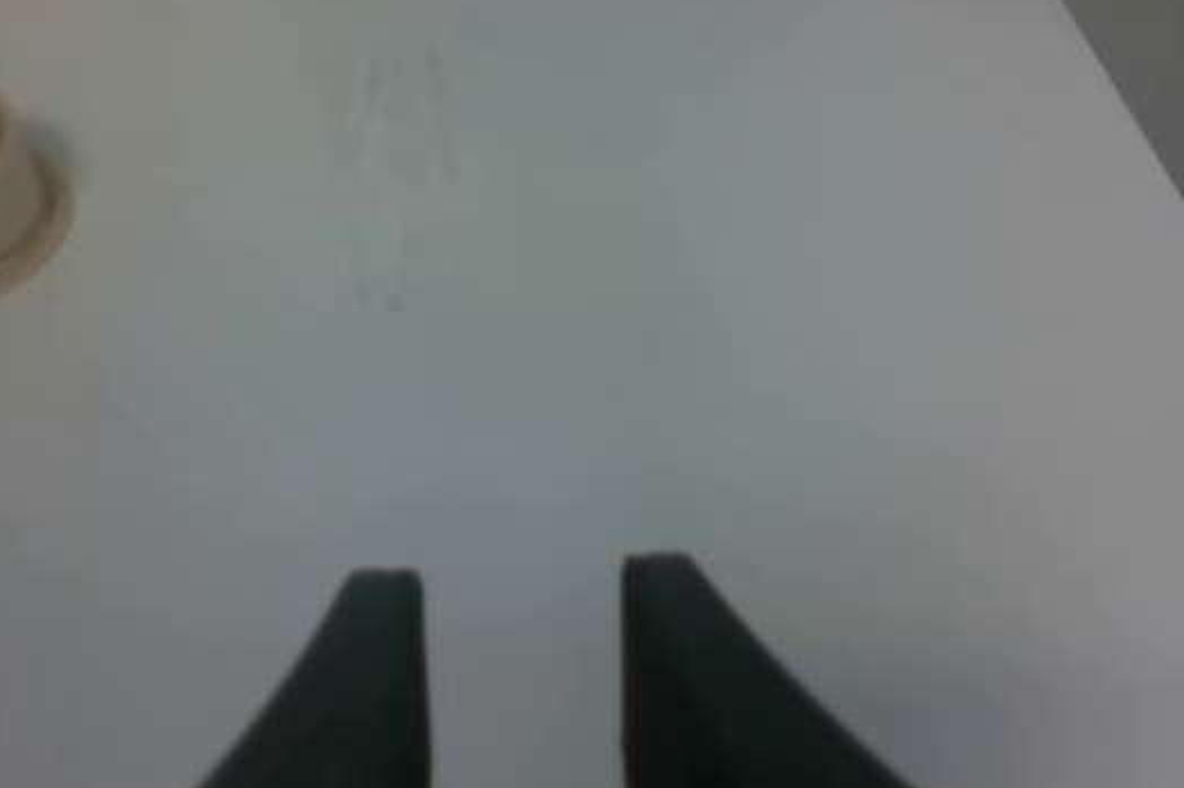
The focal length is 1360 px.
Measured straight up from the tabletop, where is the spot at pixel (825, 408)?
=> 0 millimeters.
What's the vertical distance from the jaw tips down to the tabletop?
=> 214 millimeters.
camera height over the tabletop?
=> 326 millimeters.
